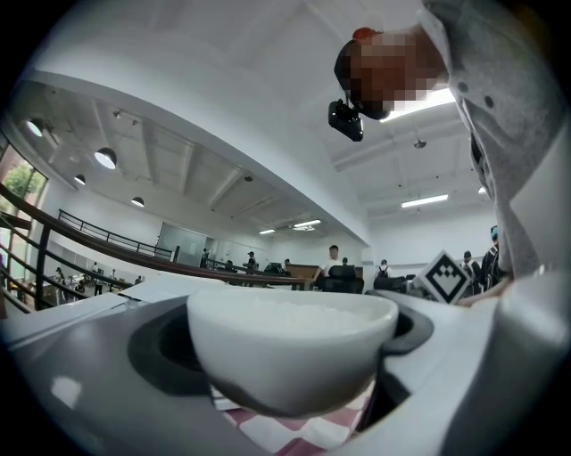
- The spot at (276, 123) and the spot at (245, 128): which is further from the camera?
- the spot at (276, 123)
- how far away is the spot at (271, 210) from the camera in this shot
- about 5.8 meters
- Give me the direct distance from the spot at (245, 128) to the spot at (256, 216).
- about 5.4 meters
